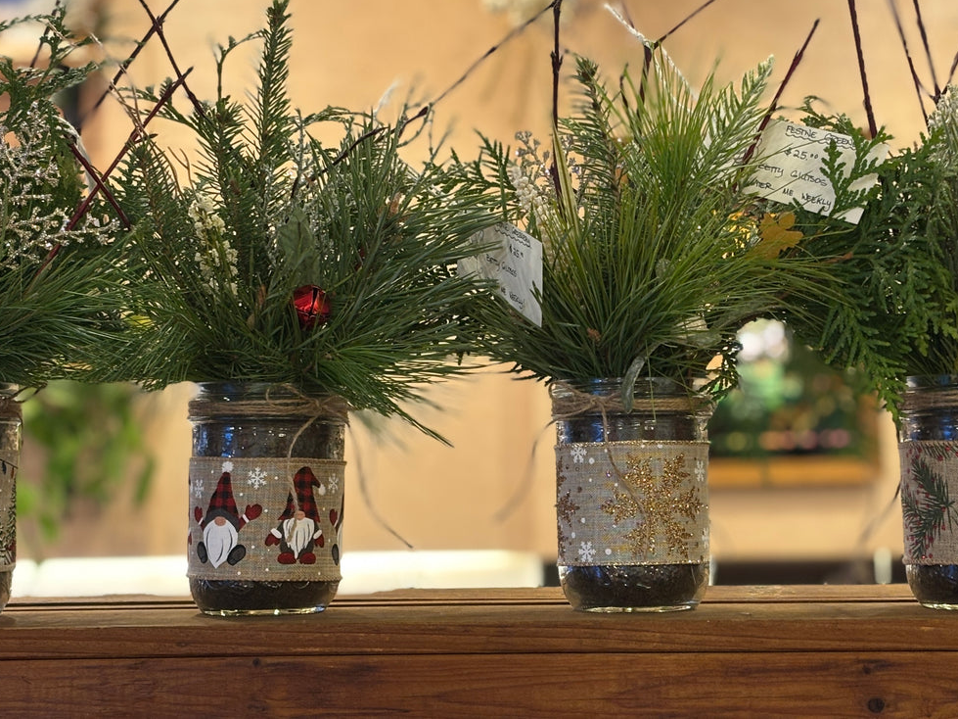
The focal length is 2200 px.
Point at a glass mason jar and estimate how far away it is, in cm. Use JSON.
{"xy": [263, 499], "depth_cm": 119.4}
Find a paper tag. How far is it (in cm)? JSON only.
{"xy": [805, 167], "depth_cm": 121.4}
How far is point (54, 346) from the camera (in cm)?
121.5
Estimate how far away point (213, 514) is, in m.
1.198
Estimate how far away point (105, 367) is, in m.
1.217
